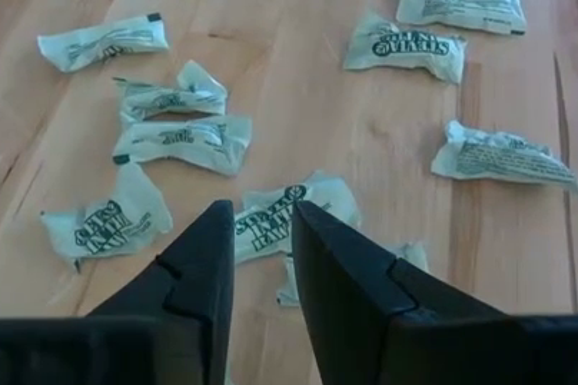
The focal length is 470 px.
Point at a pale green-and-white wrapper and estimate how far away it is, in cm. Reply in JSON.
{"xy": [482, 155], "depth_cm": 18.7}
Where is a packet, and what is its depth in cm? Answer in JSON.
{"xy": [474, 7], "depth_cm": 22.4}
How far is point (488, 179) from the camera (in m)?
0.190
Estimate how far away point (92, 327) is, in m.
0.034
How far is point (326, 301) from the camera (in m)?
0.084
